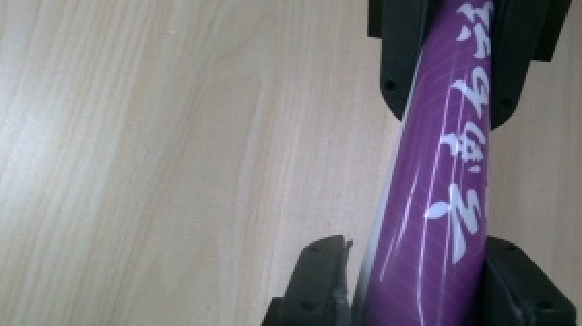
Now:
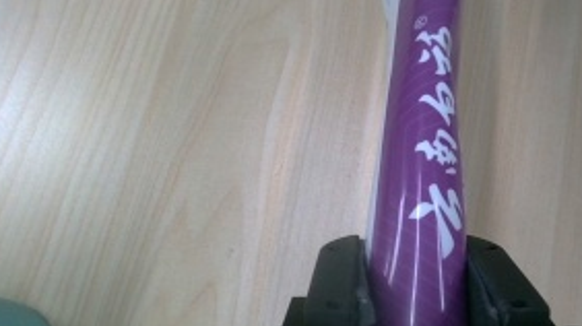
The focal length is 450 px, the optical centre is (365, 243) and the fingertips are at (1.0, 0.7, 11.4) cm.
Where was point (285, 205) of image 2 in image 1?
[262, 257]
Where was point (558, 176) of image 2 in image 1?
[552, 217]
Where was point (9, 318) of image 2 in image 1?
out of view
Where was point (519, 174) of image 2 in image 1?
[509, 216]
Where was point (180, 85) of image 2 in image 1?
[149, 129]
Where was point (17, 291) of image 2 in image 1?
out of view
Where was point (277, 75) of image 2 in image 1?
[250, 115]
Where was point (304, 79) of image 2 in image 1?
[278, 119]
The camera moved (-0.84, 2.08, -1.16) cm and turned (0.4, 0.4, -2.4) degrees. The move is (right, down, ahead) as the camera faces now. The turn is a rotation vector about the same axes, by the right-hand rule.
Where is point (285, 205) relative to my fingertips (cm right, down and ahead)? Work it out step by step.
In image 1: (262, 257)
Lens distortion: small
Corrected for the turn = (262, 257) rotated by (-0.4, -0.4, 2.4) degrees = (258, 256)
Parallax in y = 256 - 205 = 51 px
Pixels from centre = 256 - 243 = 13 px
Depth = (focal length * move down - pixels from centre * move ahead) / parallax = (450 * 2.08 - 13 * (-1.16)) / 51 = (936 - (-15.08)) / 51 = 951.08 / 51 = 18.6 cm
Right of the camera = (x - centre x) * depth / focal length = (285 - 365) * 18.6 / 450 = -3.3 cm
Down from the camera = (y - centre y) * depth / focal length = (205 - 243) * 18.6 / 450 = -1.6 cm
Offset = (right, down, depth) - fingertips = (-3.3, -1.6, 18.6) - (1.0, 0.7, 11.4) = (-4.3, -2.3, 7.2) cm
Between the fingers? no
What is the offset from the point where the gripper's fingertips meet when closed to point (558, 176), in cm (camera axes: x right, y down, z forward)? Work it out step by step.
In image 1: (552, 217)
Lens distortion: small
Corrected for the turn = (552, 217) rotated by (-0.4, -0.4, 2.4) degrees = (549, 228)
Parallax in y = 228 - 176 = 52 px
Pixels from centre = 228 - 243 = -15 px
Depth = (focal length * move down - pixels from centre * move ahead) / parallax = (450 * 2.08 - (-15) * (-1.16)) / 52 = (936 - 17.4) / 52 = 918.6 / 52 = 17.7 cm
Right of the camera = (x - centre x) * depth / focal length = (558 - 365) * 17.7 / 450 = 7.6 cm
Down from the camera = (y - centre y) * depth / focal length = (176 - 243) * 17.7 / 450 = -2.6 cm
Offset = (right, down, depth) - fingertips = (7.6, -2.6, 17.7) - (1.0, 0.7, 11.4) = (6.6, -3.3, 6.3) cm
Between the fingers? no
